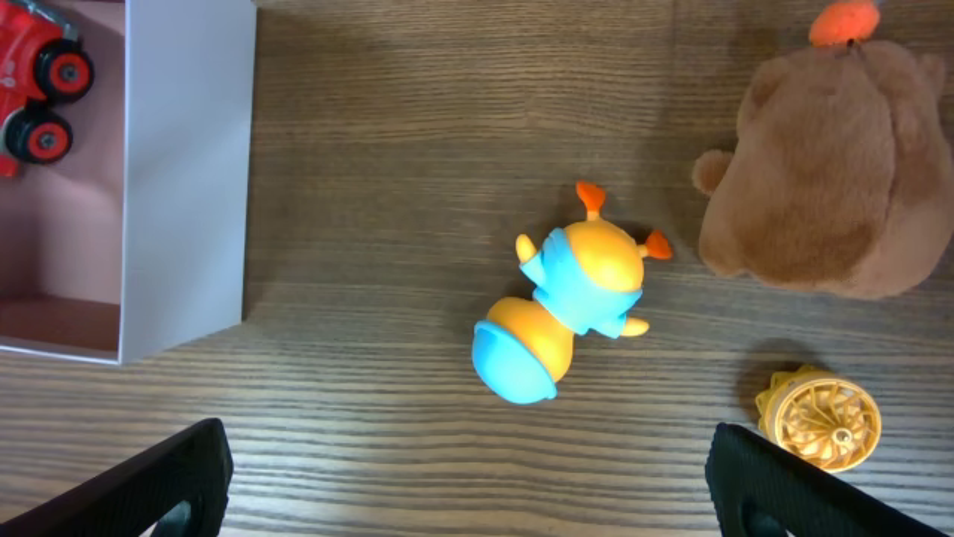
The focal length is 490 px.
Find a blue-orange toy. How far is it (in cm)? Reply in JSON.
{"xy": [585, 270], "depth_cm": 22.6}
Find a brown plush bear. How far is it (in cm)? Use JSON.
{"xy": [829, 221], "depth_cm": 18.3}
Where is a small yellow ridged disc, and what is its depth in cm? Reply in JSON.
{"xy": [820, 412], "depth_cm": 24.1}
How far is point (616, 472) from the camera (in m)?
0.281
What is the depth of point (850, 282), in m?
0.193
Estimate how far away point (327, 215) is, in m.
0.287
